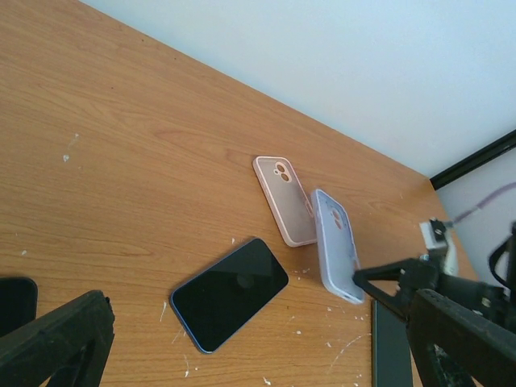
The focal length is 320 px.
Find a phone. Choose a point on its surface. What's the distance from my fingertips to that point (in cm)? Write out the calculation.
Where the fingertips would meet: pixel (259, 309), depth ≈ 9.5 cm
Phone: pixel (221, 298), depth ≈ 33.5 cm
Forward = object depth - fingertip depth = 33.5 - 9.5 = 24.0 cm
Right of the fingertips ≈ -3.8 cm
Down from the fingertips ≈ 7.6 cm
Straight-line distance = sqrt(forward^2 + right^2 + down^2) = sqrt(24.0^2 + (-3.8)^2 + 7.6^2) = 25.5 cm
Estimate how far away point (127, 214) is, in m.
0.331
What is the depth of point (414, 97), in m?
0.673
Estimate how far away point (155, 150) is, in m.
0.397
